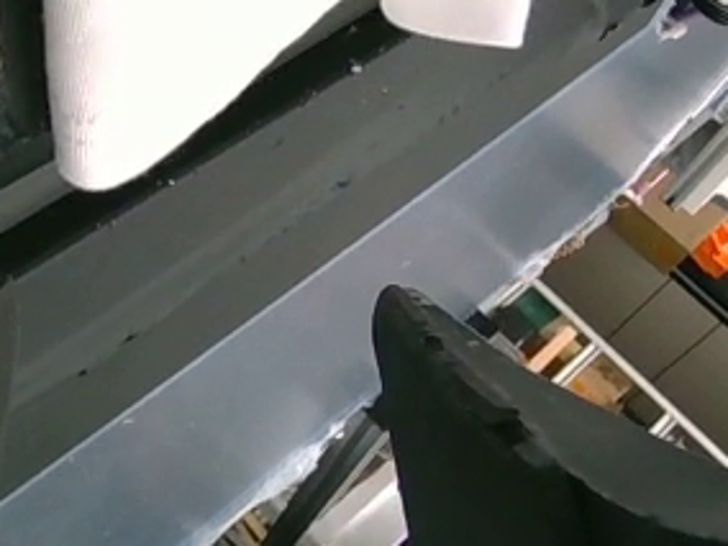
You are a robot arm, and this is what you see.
### what's the real distance pixel 144,34 to pixel 203,416
About 28.6 cm.

### Please report the distance between the lens and pixel 324,501.
About 92.8 cm.

### Tell me how far into the scene pixel 537,534 sits, measured from the camera.
About 8.7 cm.

### What's the camera's distance to pixel 583,126?
About 56.3 cm.

### Do you think pixel 144,34 or pixel 611,475 is closer to the camera?
Pixel 611,475.

### Check if pixel 193,288 is closer to camera than pixel 203,416. (yes/no)
Yes.

